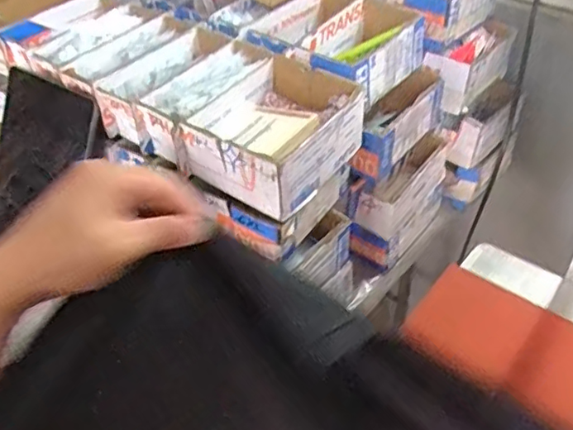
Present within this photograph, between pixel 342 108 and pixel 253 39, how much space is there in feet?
0.65

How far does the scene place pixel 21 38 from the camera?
31.14 inches

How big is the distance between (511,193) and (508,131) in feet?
0.50

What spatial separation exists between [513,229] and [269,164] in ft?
2.11

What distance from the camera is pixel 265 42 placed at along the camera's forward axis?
73.3cm

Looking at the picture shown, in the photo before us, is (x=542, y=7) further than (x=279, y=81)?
Yes

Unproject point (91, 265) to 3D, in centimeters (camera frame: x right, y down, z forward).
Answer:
(-12.4, 3.2, 36.1)

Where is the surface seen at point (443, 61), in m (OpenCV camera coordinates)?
(0.223, -0.218, 0.809)

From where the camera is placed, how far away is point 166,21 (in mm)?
779

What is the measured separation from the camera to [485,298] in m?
0.62

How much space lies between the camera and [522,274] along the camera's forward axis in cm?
68.3

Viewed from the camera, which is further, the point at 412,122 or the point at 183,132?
the point at 412,122

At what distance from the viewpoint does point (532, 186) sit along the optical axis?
98.5 centimetres

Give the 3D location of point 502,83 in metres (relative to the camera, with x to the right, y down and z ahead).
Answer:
(0.346, -0.212, 0.915)

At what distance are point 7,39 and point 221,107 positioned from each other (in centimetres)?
34.0

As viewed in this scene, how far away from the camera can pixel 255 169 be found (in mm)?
565

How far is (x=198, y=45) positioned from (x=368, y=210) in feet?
1.03

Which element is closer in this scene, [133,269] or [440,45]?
[133,269]

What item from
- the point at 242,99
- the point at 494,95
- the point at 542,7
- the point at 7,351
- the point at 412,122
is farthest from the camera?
the point at 494,95

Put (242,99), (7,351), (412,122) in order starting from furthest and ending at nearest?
(412,122), (242,99), (7,351)

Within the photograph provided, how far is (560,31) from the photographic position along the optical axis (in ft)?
2.77

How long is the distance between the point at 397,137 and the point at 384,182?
123 millimetres

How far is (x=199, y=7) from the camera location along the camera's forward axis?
0.81 m
